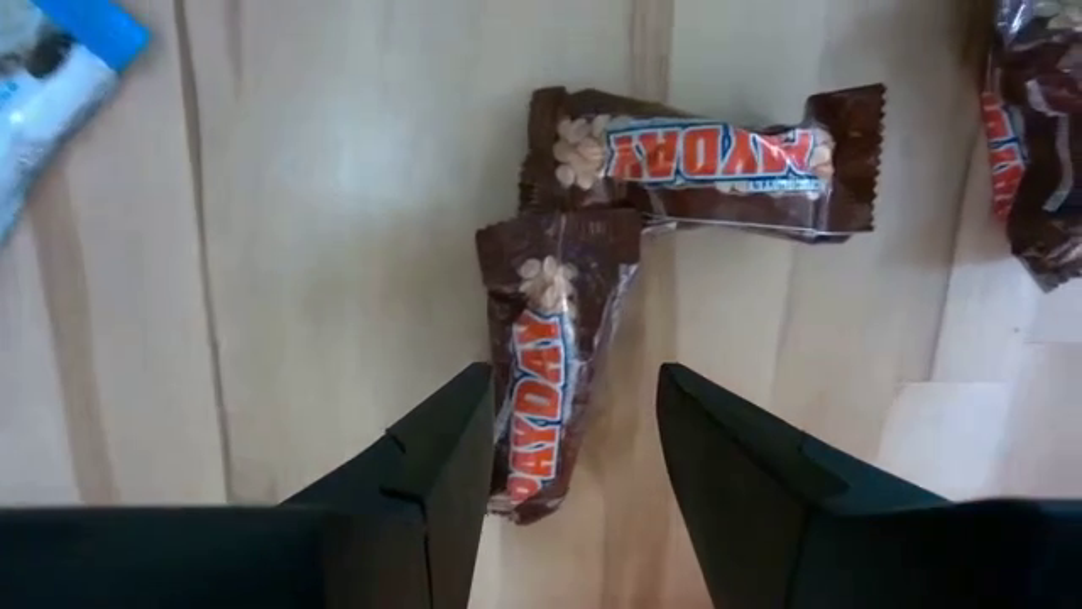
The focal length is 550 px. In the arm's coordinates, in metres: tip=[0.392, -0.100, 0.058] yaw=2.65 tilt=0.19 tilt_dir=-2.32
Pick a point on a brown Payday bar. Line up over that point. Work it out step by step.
Brown Payday bar: pixel (558, 259)
Going straight down, the gripper lands at: (575, 356)
Error right in the image ~ -0.005 m
Error up in the image ~ 0.024 m
Image right, in the arm's axes = (cos(yaw), sin(yaw)) = (cos(2.65), sin(2.65)) = (-0.882, 0.472)
Image up, in the arm's axes = (-sin(yaw), cos(yaw)) = (-0.472, -0.882)
Move = error right * image right + error up * image up = -0.005 * (-0.882, 0.472) + 0.024 * (-0.472, -0.882) = (-0.007, -0.024) m
New position = tip + move = (0.392, -0.100) + (-0.007, -0.024) = (0.385, -0.124) m
Length of the move = sqrt((-0.007)**2 + (-0.024)**2) = 0.025 m
Lined up to begin with (within 0.02 m)? 0.025 >= 0.02, so no
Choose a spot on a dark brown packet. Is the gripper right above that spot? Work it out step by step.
Dark brown packet: pixel (829, 217)
Going straight down, the gripper lands at: (575, 356)
Error right in the image ~ 0.069 m
Error up in the image ~ 0.034 m
Image right, in the arm's axes = (cos(yaw), sin(yaw)) = (cos(2.65), sin(2.65)) = (-0.882, 0.472)
Image up, in the arm's axes = (-sin(yaw), cos(yaw)) = (-0.472, -0.882)
Move = error right * image right + error up * image up = 0.069 * (-0.882, 0.472) + 0.034 * (-0.472, -0.882) = (-0.077, 0.003) m
New position = tip + move = (0.392, -0.100) + (-0.077, 0.003) = (0.315, -0.097) m
Length of the move = sqrt((-0.077)**2 + 0.003**2) = 0.077 m
Lined up (within 0.02 m)? 0.077 >= 0.02, so no
